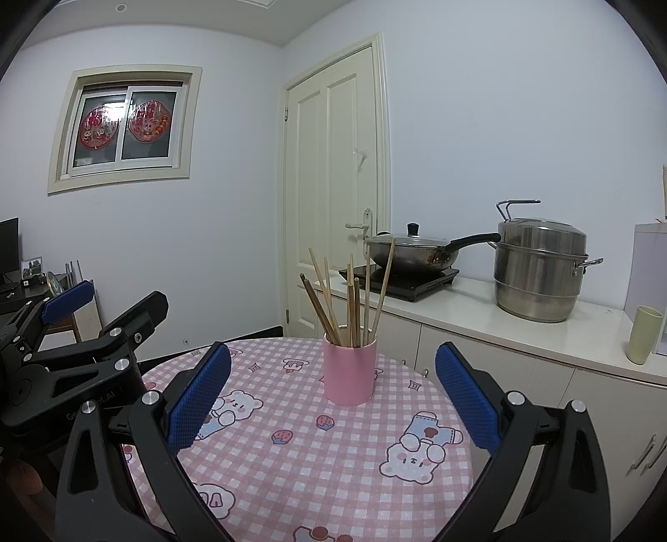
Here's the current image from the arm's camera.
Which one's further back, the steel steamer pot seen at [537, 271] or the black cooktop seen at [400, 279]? Farther: the black cooktop
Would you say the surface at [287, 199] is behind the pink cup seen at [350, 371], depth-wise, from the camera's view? Yes
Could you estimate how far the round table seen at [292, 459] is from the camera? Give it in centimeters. Somewhere near 25.5 centimeters.
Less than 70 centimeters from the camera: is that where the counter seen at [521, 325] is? Yes
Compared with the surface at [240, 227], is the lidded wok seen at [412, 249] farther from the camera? No
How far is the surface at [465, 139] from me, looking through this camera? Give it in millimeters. 831 millimeters.
